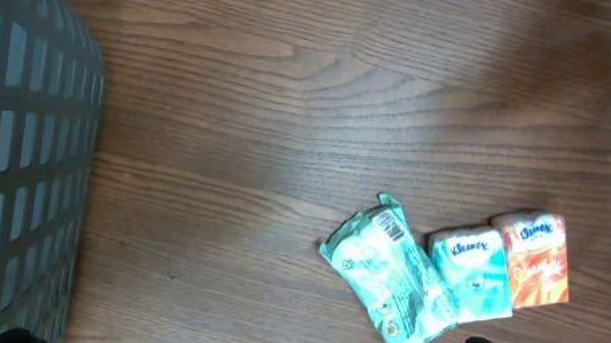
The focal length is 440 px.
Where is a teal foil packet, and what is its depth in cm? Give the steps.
Location: (372, 252)
Edge pixels: (352, 218), (434, 336)
Size in the image = √((434 - 352)² + (336 - 218)²) = 144 px
Actual size ≈ 11.6 cm
Distance = focal length · actual size / size in the image = 440 · 11.6 / 144 = 35.4 cm
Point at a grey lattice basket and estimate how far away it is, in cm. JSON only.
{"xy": [8, 70], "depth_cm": 17.5}
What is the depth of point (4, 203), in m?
0.192
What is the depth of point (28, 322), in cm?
26.1
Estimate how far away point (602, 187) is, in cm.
37.1
